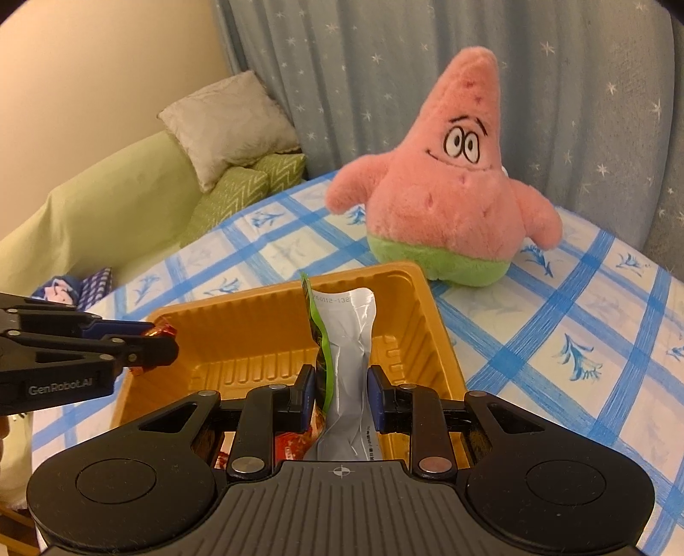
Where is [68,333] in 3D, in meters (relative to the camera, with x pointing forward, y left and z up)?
(0.150, 0.177, -0.024)

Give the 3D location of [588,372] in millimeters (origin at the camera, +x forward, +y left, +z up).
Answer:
(228, -232, -72)

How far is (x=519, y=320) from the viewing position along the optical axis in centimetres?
28.9

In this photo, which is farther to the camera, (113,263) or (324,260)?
(113,263)

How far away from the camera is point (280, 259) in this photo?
0.42 m

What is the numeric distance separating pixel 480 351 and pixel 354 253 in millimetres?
203

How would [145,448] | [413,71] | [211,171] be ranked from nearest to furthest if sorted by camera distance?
1. [145,448]
2. [413,71]
3. [211,171]

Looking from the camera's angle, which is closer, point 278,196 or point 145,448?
point 145,448

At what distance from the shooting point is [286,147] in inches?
43.50

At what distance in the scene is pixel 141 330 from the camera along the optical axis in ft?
0.61

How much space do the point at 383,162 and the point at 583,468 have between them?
0.29 meters

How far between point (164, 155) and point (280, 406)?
1.27 m

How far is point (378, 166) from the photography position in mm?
288

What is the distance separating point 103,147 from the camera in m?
0.98

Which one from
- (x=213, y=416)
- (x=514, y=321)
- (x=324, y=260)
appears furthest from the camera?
(x=324, y=260)

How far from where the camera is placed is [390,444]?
0.22 meters

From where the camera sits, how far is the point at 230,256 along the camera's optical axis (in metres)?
0.45

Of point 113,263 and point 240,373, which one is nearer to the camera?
point 240,373

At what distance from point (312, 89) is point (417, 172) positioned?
0.89 metres

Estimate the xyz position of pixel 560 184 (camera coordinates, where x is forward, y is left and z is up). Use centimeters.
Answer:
(45.4, -39.6, 20.2)

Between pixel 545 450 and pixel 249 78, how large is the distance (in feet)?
4.68

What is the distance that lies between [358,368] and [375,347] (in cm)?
16.1

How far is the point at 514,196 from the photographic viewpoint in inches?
10.26
